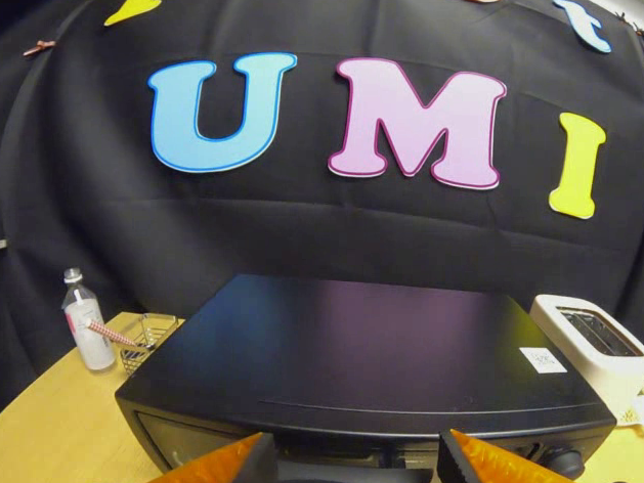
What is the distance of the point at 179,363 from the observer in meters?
0.202

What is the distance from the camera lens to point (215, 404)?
0.537 ft

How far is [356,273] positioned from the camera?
2.305ft

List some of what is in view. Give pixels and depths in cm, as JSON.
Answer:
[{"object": "oven", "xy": [347, 351], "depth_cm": 22.2}]

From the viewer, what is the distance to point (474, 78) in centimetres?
60.6

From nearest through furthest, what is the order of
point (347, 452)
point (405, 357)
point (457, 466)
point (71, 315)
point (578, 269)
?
point (457, 466)
point (347, 452)
point (405, 357)
point (71, 315)
point (578, 269)

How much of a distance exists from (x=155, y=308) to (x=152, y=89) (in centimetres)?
57.8

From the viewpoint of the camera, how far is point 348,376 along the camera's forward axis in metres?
0.193

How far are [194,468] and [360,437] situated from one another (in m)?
0.090

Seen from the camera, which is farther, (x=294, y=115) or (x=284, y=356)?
(x=294, y=115)

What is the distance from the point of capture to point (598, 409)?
0.136 metres

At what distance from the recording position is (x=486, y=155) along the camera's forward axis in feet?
2.119

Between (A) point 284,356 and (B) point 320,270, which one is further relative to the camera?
(B) point 320,270

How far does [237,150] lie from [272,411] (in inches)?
23.73

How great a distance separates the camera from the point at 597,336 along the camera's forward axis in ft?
0.982

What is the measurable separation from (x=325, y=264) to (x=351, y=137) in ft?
1.003

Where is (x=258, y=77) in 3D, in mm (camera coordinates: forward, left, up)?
(612, 138, 399)

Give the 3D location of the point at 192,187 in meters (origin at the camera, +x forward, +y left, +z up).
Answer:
(0.662, 0.269, 0.138)
